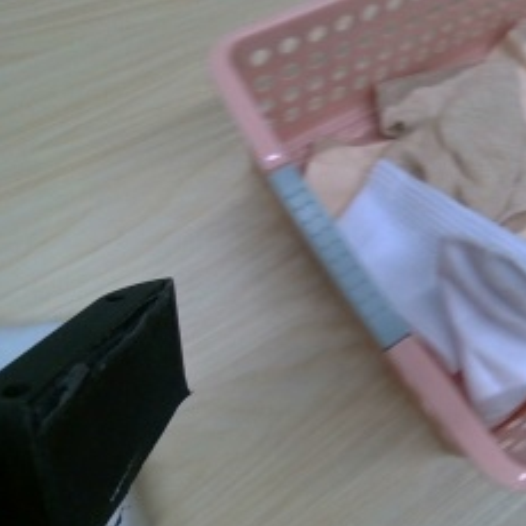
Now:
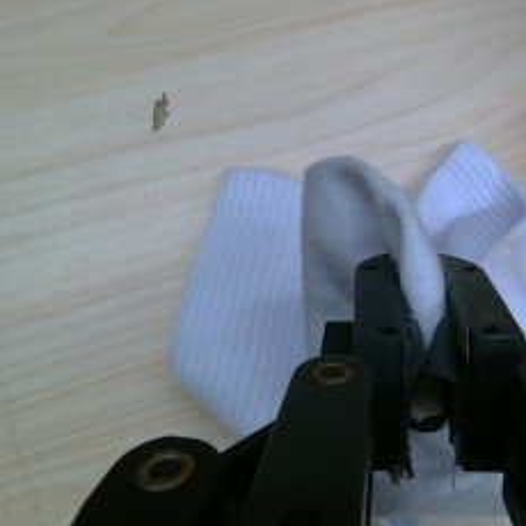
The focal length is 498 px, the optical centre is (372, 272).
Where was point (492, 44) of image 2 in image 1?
[168, 178]
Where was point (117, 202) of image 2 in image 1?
out of view
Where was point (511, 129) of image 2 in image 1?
[187, 243]
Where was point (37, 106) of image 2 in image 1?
out of view
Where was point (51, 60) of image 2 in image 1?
out of view
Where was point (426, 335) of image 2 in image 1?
out of view
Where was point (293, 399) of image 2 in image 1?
on the gripper
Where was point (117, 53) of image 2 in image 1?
out of view
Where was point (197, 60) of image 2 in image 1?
out of view
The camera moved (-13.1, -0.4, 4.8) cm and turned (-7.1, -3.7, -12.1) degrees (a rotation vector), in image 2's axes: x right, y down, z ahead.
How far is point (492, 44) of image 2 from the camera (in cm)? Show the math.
Match in image 1: (168, 178)
Lens distortion: small
Corrected for the turn = (168, 178) rotated by (7.1, 3.7, 12.1) degrees = (229, 77)
Disparity in x = 229 - 492 = -263 px
Pixels from centre = 229 - 372 = -143 px
Depth = (focal length * move right - pixels from centre * move ahead) / disparity = (498 * (-13.1) - (-143) * 4.8) / (-263) = (-6523.8 - (-686.4)) / (-263) = -5837.4 / (-263) = 22.2 cm
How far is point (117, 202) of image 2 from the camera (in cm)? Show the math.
Match in image 1: out of view, so can't triangulate
Depth by eye ≈ 18.4 cm
